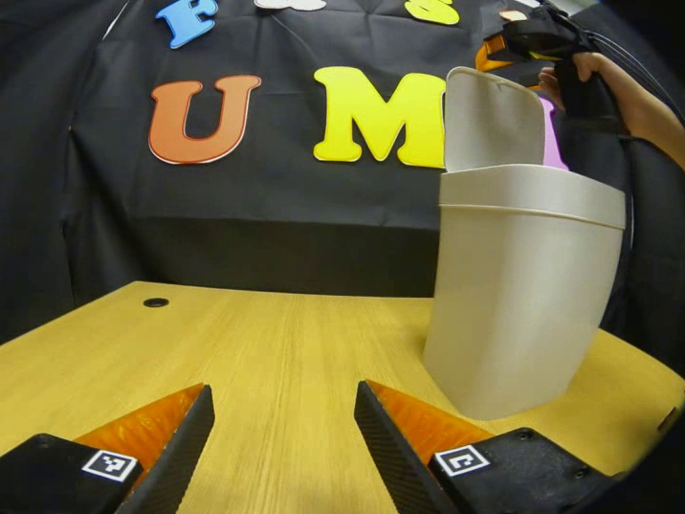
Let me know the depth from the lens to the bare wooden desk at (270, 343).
41.3 centimetres
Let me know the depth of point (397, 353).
41.8 centimetres
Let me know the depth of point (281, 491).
15.6 centimetres
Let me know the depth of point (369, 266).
68.9 centimetres
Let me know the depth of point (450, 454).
7.3 centimetres
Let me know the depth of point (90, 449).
5.1 centimetres
